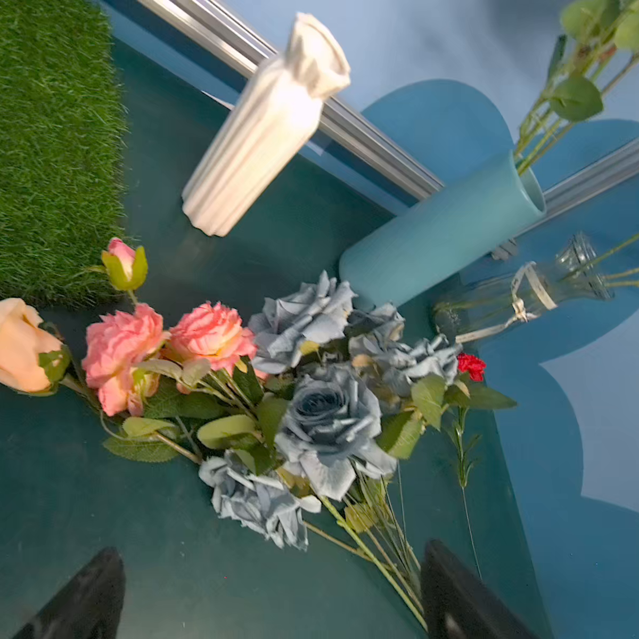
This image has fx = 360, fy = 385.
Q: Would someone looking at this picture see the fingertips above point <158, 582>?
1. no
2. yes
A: 2
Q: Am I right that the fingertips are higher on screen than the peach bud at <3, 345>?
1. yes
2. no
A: 2
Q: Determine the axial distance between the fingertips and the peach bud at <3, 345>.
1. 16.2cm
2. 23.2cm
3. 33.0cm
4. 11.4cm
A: 4
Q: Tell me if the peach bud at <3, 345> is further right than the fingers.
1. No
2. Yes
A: 1
